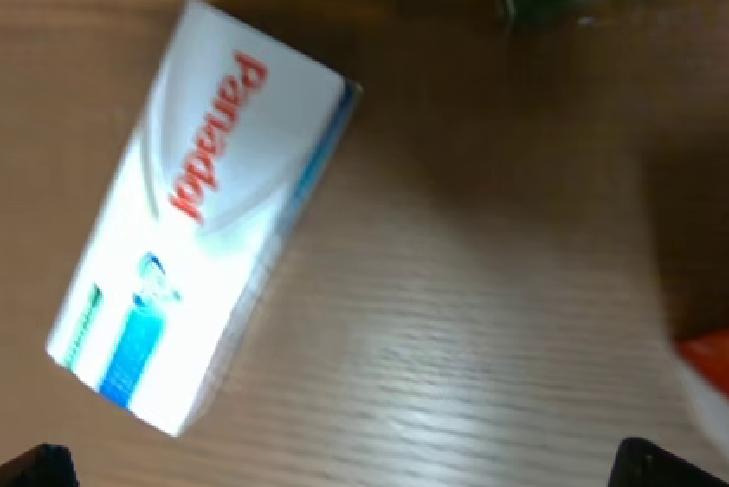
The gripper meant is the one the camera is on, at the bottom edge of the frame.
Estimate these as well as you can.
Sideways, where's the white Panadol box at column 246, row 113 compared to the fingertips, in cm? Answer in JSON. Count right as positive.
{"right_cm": -2.2}
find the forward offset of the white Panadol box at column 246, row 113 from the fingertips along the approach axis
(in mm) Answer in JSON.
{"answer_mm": 87}
